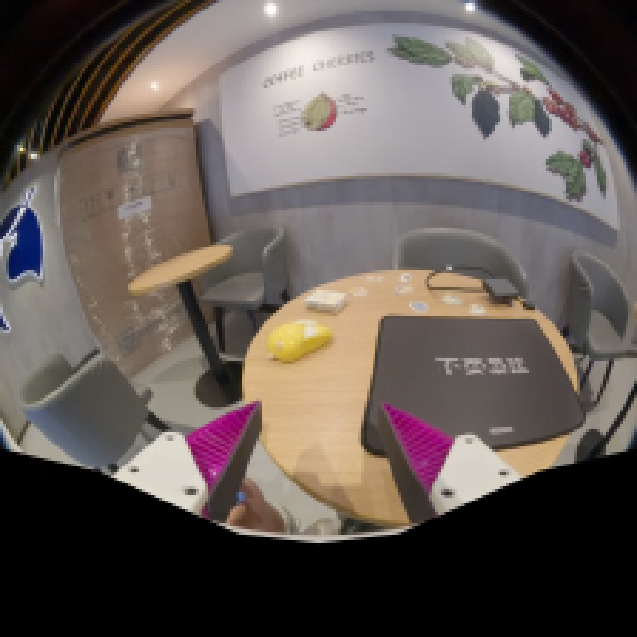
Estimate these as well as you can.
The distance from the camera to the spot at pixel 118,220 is one hundred nineteen centimetres.
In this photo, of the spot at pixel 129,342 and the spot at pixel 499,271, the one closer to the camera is the spot at pixel 499,271.
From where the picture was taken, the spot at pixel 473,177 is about ninety-seven centimetres away.
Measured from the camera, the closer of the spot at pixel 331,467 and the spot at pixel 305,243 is the spot at pixel 331,467.
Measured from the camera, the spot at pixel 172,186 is one hundred forty-eight centimetres away.
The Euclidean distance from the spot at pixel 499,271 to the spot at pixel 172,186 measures two hundred twenty centimetres.
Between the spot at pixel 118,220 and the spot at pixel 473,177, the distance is two hundred twenty-four centimetres.
